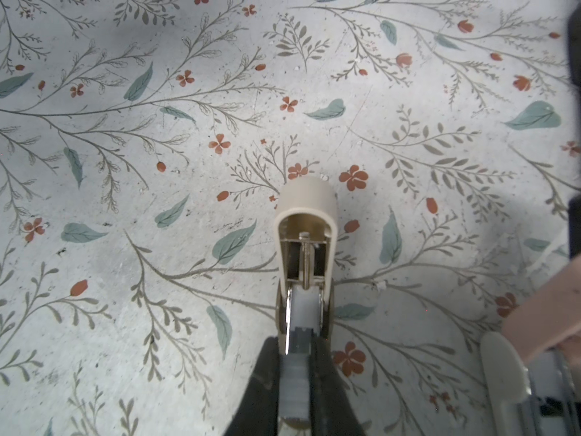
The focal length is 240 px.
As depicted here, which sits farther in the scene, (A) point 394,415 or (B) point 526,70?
(B) point 526,70

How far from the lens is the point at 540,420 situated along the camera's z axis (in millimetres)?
101

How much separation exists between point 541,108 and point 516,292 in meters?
0.114

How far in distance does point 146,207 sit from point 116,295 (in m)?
0.052

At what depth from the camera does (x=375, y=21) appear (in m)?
0.182

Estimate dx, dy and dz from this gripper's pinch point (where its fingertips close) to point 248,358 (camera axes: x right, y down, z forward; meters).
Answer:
(-0.023, 0.023, 0.039)

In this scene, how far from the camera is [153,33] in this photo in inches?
7.90

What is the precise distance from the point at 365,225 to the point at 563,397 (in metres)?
0.105

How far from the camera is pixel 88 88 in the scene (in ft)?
0.631

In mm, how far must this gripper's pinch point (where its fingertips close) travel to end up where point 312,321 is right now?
23

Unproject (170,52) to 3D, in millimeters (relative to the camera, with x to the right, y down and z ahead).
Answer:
(-96, -124, 194)

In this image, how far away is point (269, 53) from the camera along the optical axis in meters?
0.184

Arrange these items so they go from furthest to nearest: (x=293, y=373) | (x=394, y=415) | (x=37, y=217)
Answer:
(x=37, y=217) > (x=394, y=415) > (x=293, y=373)

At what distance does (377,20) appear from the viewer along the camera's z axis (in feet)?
0.599

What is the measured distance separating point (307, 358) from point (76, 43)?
28.7 cm

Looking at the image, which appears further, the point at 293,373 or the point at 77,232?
the point at 77,232

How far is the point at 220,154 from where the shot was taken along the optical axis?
167 mm

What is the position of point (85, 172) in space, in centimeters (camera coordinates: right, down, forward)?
(-14.4, -3.0, 17.4)

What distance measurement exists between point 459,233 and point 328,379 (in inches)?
4.57

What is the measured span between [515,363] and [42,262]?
26.1 centimetres

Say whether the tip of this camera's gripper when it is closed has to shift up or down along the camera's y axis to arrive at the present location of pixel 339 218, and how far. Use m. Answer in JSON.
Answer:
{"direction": "up", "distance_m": 0.048}

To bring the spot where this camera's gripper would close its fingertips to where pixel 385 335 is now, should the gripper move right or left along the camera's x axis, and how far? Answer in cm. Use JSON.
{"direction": "right", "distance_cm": 5.0}

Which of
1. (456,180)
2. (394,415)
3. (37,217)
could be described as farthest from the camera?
(37,217)

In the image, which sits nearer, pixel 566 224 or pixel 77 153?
pixel 566 224

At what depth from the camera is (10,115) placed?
0.634 ft

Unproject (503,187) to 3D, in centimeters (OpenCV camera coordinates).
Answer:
(12.8, -1.7, 14.3)

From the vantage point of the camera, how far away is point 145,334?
0.143m
